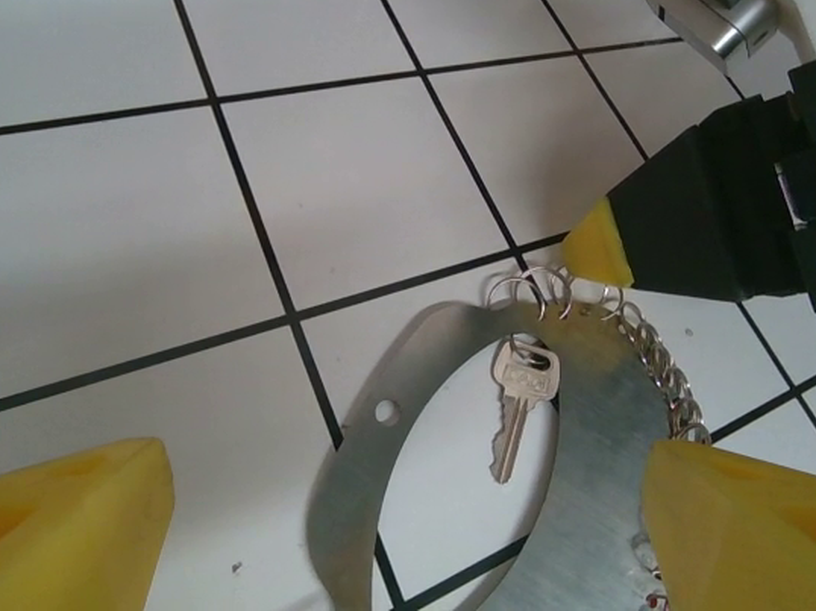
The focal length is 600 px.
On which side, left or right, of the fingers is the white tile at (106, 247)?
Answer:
Easy: left.
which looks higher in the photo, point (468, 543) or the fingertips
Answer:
In the photo, the fingertips appear higher than point (468, 543).
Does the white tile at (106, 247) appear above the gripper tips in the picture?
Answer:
Yes.
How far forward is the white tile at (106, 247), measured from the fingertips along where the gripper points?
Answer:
Roughly 0.117 m.
